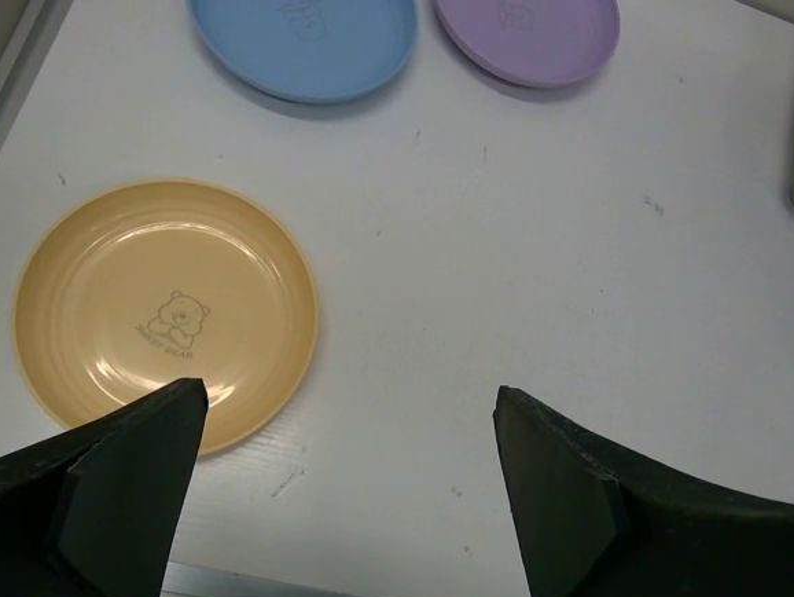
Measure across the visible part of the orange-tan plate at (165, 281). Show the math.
Real size ≈ 19.7 cm
Edges: (21, 281), (315, 341)
Apparent size = √((315 - 21)² + (341 - 281)²) = 300 px
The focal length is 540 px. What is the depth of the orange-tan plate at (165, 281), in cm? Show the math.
Depth = focal length × real size / apparent size = 540 × 19.7 / 300 = 35.5 cm
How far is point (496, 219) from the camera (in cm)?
46.8
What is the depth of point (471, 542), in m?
0.393
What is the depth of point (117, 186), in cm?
37.6
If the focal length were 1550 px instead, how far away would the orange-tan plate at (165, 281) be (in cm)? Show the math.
Depth = focal length × real size / apparent size = 1550 × 19.7 / 300 = 101.8 cm
